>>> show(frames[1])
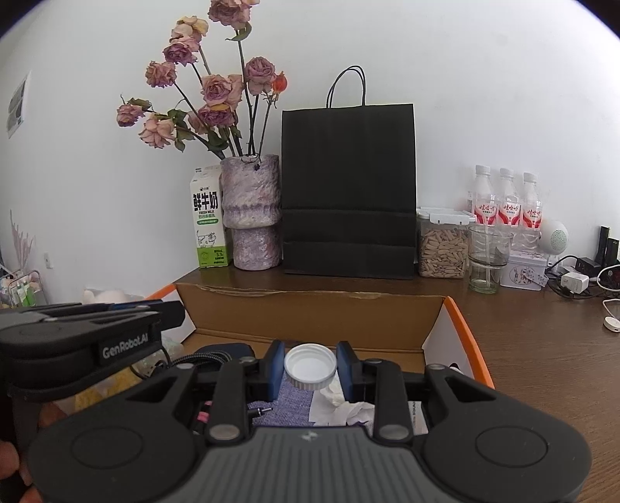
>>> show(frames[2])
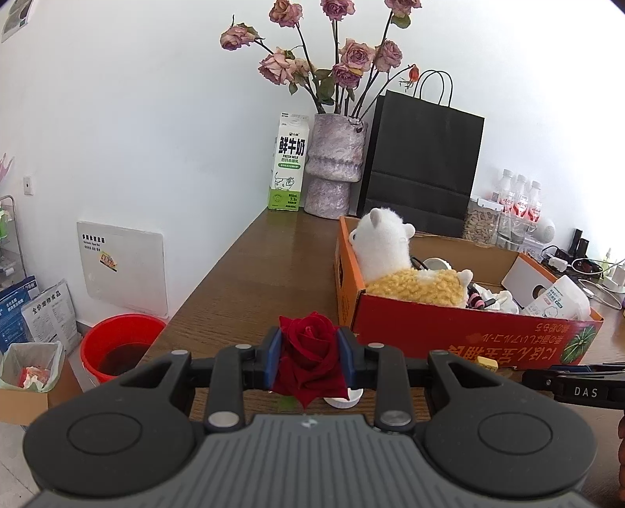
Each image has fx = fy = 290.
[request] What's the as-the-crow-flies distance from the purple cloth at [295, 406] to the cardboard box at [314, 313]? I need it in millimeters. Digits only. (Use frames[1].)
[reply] 113
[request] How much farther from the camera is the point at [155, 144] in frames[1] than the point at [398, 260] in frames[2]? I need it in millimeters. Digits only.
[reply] 190
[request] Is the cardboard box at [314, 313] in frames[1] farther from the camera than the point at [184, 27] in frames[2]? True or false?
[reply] false
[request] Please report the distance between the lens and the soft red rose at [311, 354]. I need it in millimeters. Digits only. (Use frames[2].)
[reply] 131
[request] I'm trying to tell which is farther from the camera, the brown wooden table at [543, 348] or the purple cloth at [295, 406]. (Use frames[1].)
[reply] brown wooden table
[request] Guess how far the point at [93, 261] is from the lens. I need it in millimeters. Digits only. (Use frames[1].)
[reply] 907
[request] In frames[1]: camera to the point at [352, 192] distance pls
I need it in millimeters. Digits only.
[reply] 506
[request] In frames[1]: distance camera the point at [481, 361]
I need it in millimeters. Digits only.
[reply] 170
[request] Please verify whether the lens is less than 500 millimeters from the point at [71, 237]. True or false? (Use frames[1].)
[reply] false
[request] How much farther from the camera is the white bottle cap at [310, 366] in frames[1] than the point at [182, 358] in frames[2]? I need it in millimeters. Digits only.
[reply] 43
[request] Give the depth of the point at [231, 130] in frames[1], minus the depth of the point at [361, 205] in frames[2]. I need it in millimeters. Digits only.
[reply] -216
